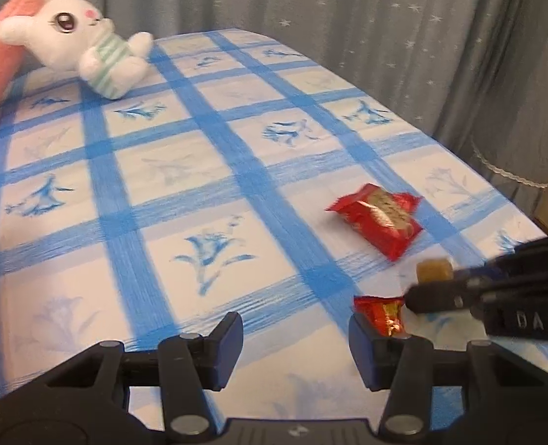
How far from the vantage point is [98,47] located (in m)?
0.347

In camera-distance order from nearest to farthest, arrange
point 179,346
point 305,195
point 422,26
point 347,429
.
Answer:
point 347,429, point 179,346, point 305,195, point 422,26

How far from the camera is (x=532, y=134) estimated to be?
959 mm

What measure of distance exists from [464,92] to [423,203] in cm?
109.3

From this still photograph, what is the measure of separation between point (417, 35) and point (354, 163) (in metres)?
0.825

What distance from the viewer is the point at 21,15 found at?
0.286m

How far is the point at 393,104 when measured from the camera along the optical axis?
1.073m

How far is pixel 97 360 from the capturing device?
8.5 centimetres

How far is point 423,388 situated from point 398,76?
3.644 feet

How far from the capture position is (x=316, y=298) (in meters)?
0.232

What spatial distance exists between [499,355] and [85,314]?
0.222 meters

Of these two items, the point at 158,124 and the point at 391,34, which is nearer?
the point at 158,124

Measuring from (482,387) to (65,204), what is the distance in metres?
0.305

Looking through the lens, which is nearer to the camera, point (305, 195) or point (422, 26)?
point (305, 195)

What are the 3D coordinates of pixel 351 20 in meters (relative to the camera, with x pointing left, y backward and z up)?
(-0.201, -0.868, 0.548)

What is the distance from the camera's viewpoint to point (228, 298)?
0.227 m

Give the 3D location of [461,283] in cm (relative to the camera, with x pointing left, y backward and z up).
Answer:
(-10.3, -18.1, -3.4)

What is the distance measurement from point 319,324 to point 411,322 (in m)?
0.062

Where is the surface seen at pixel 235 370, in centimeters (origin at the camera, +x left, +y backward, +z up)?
(2.2, -19.3, -8.2)

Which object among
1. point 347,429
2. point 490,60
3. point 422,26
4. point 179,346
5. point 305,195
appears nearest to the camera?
point 347,429

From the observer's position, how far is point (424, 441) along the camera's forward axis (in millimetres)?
54

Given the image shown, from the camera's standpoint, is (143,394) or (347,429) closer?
(347,429)

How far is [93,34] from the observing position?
0.338m
